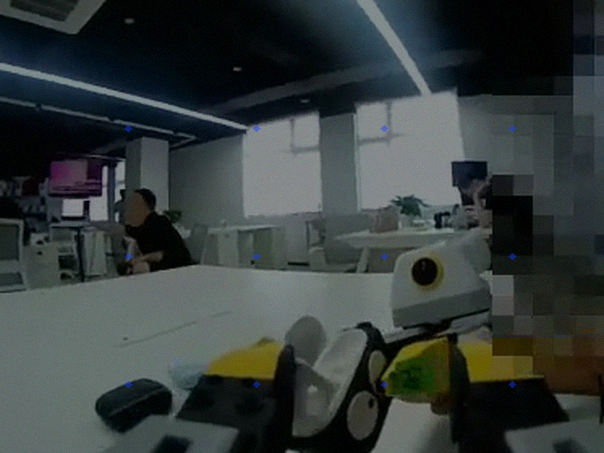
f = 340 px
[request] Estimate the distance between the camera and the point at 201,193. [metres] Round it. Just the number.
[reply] 5.9
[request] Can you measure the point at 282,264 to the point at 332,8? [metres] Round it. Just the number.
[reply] 3.5
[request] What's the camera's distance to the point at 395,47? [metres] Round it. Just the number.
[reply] 2.8
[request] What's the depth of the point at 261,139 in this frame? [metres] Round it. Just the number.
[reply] 5.6
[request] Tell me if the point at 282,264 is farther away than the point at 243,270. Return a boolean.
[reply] true
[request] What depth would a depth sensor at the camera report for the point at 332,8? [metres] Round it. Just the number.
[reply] 2.5
